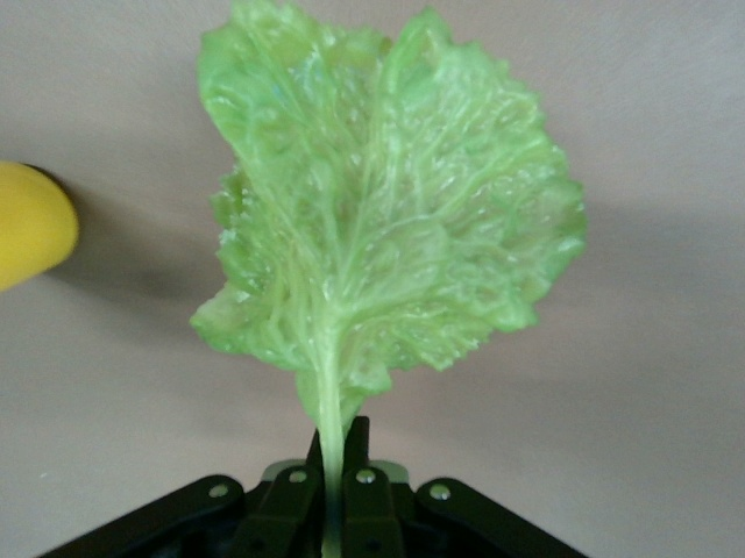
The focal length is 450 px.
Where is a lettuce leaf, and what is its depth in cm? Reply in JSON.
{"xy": [399, 212], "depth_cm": 11.6}
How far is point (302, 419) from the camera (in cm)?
22.0
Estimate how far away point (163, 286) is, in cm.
19.9
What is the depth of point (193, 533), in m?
0.099
